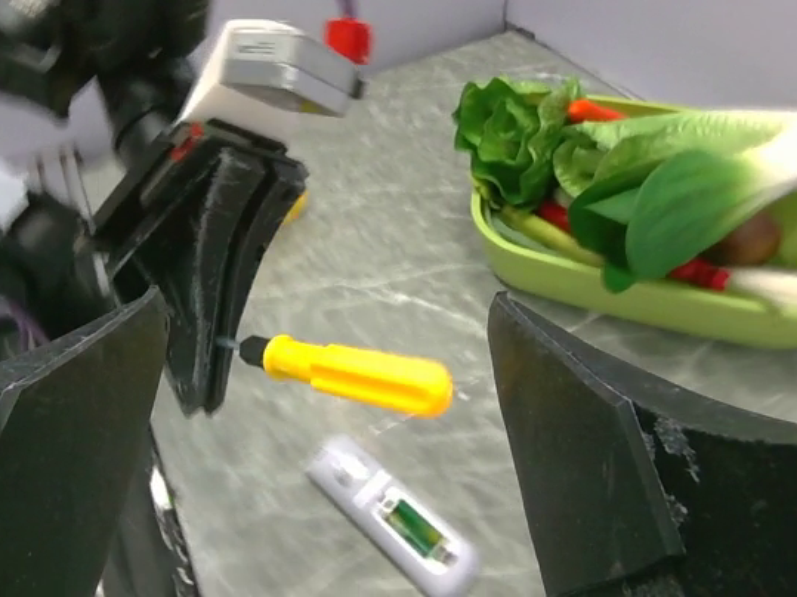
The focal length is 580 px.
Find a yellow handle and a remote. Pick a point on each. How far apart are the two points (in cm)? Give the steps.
Yellow handle: at (411, 386), depth: about 19.2 cm
Remote: at (431, 553), depth: about 40.9 cm
Gap across the image: about 17.8 cm
Depth gap = 40.9 - 19.2 = 21.7 cm
Straight-line distance = sqrt(gap across the image^2 + depth gap^2) = sqrt(17.8^2 + 21.7^2) = 28.1 cm
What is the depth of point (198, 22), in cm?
28.2
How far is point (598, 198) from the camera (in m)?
0.486
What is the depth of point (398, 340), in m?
0.556
